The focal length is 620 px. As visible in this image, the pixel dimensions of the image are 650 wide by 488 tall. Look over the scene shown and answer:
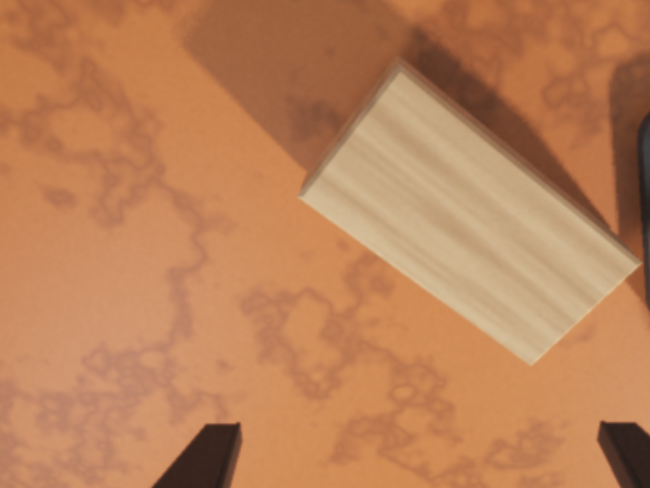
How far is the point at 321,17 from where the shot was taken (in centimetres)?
17.3

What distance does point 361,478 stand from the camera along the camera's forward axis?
238 millimetres

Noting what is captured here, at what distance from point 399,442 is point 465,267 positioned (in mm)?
89

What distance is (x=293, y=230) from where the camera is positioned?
200 mm

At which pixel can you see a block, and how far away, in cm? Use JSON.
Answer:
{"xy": [465, 215], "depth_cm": 16.8}

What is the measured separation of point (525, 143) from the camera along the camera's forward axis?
0.182m

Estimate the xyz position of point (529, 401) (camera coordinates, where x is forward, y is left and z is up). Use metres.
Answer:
(0.218, -0.074, -0.056)

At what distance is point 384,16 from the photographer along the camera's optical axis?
0.563 feet

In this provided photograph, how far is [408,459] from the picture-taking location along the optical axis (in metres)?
0.233

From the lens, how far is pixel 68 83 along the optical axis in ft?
0.616

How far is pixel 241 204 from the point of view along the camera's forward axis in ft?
0.649

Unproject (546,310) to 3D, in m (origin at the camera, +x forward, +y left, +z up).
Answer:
(0.177, -0.065, -0.019)

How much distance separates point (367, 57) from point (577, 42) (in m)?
0.059
